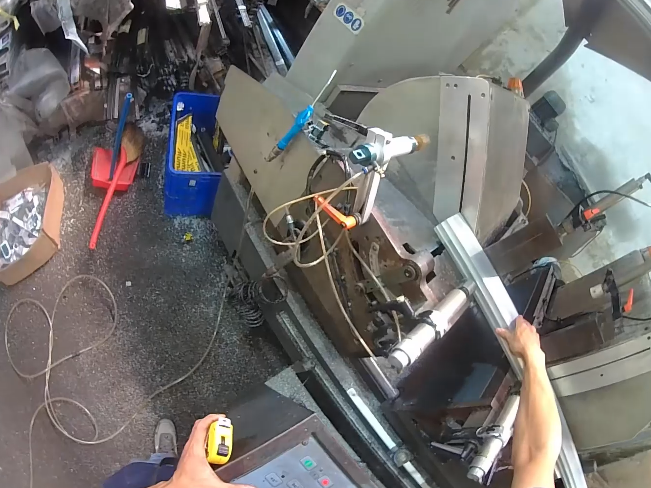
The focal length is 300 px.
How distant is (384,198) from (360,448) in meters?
1.258

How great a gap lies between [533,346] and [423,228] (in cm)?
38.7

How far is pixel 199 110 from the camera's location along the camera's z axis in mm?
1674

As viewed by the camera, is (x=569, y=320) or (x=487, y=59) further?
(x=487, y=59)

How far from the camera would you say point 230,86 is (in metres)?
0.898

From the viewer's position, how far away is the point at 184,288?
4.583 feet

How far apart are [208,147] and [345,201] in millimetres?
1471

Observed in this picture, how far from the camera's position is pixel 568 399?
0.565 metres

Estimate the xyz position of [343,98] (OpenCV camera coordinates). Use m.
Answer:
(0.056, -0.540, 1.022)

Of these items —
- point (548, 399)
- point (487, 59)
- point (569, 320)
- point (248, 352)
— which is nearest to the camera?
point (548, 399)

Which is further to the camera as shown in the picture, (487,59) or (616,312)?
(487,59)

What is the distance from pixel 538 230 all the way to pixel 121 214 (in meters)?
1.803

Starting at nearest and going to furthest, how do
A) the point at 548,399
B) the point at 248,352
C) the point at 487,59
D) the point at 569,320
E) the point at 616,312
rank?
the point at 548,399, the point at 616,312, the point at 569,320, the point at 248,352, the point at 487,59

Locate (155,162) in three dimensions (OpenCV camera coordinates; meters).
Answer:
(-1.066, -0.501, 1.603)

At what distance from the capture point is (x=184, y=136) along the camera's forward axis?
1.464m

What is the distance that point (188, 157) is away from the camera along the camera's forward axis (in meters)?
1.498

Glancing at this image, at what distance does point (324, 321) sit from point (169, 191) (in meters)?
0.997

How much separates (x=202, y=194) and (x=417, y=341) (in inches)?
52.87

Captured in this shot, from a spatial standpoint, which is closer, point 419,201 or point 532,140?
point 419,201

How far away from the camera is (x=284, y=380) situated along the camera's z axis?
1031 millimetres

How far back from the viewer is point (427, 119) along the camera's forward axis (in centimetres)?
67.4

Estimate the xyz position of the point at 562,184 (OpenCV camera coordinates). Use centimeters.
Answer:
(130.8, -34.8, 127.5)

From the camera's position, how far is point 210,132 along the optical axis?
5.828ft
